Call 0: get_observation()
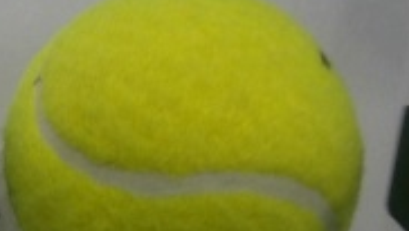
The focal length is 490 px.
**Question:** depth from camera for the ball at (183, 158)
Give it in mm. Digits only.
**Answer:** 66

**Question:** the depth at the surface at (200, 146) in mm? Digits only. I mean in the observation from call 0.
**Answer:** 66

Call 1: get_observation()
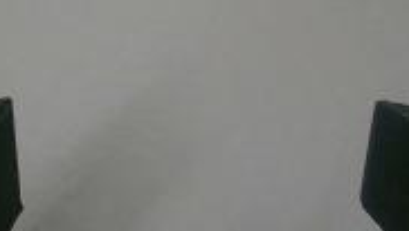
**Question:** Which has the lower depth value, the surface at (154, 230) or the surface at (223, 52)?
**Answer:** surface at (154, 230)

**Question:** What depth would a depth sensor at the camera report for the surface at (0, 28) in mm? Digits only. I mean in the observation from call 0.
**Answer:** 129

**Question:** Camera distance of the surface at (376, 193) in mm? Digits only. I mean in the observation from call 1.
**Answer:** 102

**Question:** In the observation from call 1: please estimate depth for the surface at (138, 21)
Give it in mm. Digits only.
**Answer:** 183

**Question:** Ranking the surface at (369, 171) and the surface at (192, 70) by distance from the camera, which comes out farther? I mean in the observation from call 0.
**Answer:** surface at (369, 171)

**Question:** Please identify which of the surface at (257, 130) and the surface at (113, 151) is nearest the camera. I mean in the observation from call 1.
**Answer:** surface at (113, 151)

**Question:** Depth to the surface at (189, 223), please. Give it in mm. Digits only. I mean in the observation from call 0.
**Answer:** 67

